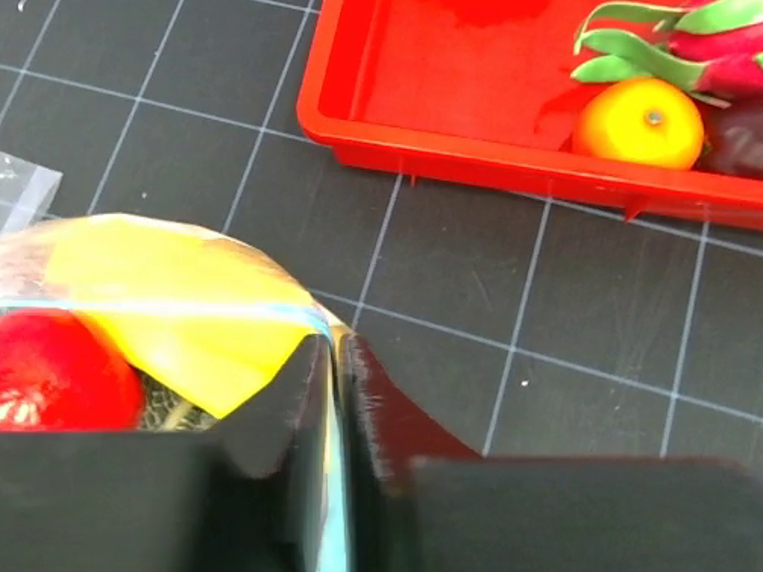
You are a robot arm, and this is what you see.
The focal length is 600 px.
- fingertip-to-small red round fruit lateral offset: Left by 10.5 cm.
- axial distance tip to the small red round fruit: 2.6 cm.
